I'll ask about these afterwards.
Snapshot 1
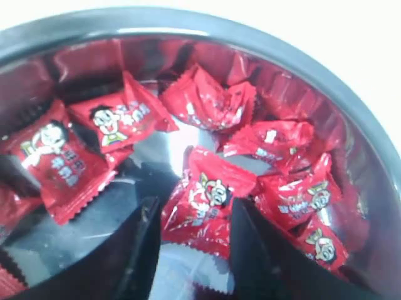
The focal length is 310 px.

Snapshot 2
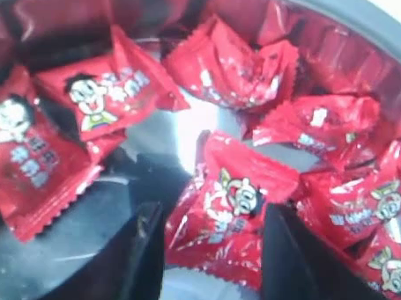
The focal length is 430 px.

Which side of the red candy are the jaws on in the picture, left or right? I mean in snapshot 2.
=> Right.
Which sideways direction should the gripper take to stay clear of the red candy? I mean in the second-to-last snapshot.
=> Right.
